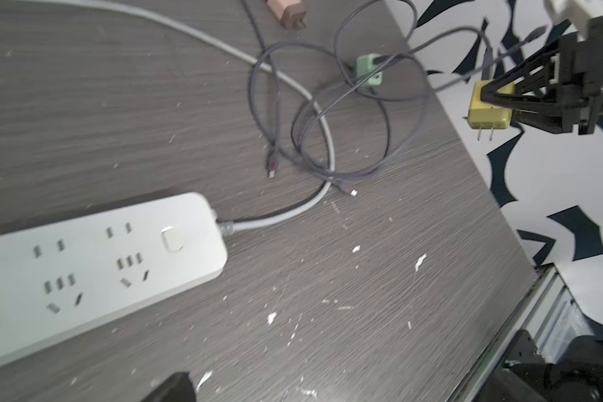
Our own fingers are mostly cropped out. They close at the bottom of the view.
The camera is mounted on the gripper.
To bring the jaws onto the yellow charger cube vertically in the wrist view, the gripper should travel 29 millimetres up.
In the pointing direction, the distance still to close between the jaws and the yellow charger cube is 286 millimetres.
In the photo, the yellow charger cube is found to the right of the gripper.
